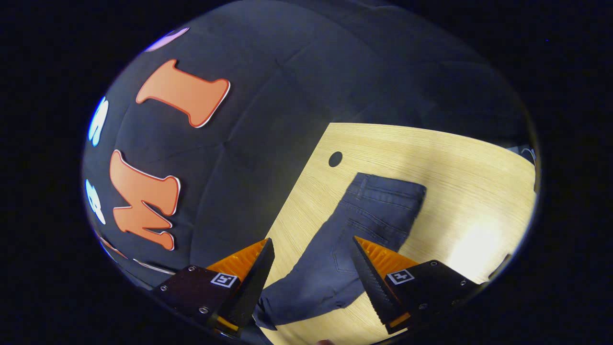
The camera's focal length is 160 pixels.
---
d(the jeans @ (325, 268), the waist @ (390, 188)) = 24.8 cm.
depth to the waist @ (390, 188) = 28.1 cm.
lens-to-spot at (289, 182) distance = 58.4 cm.
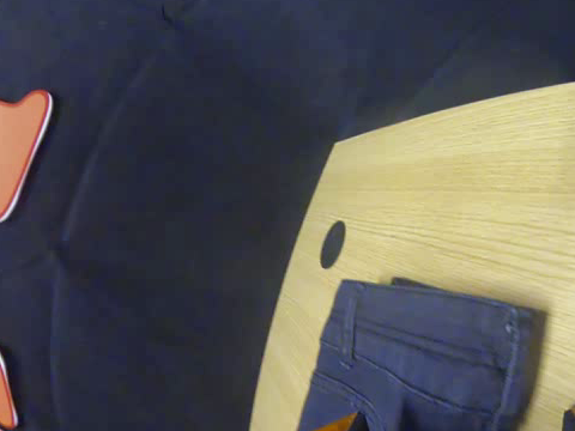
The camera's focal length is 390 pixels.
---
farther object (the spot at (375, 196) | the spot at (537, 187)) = The spot at (375, 196).
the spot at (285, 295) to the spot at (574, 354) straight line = 41.1 cm.
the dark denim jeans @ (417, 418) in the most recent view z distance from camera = 16.2 cm.
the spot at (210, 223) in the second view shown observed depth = 49.3 cm.
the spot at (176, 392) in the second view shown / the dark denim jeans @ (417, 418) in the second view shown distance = 43.2 cm.
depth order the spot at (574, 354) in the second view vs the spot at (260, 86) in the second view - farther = The spot at (260, 86) in the second view.
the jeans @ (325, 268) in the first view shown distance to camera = 29.2 cm.
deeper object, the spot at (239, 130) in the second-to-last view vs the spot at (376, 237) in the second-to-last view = The spot at (239, 130) in the second-to-last view.
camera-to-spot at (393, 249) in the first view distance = 21.2 cm.
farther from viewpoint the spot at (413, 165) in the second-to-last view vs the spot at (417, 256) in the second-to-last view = The spot at (413, 165) in the second-to-last view.
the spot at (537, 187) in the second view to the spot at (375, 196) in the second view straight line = 19.3 cm.
